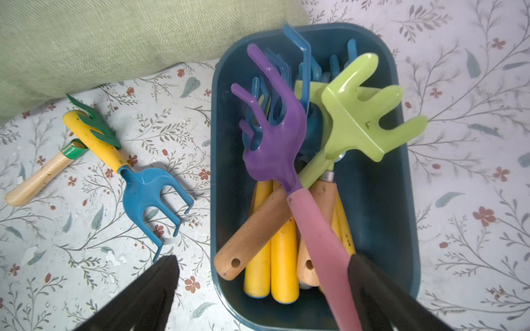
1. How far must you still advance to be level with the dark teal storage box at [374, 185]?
10 centimeters
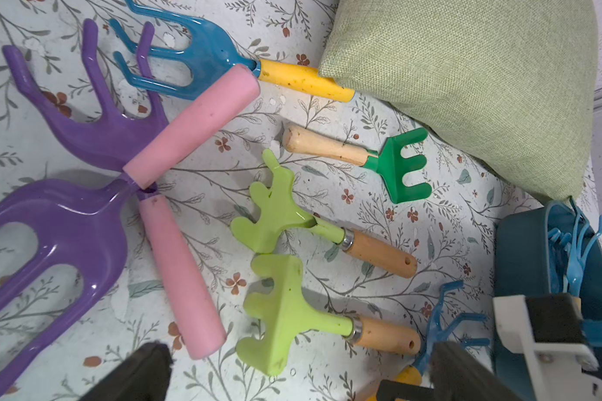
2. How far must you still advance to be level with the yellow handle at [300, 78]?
22 centimeters
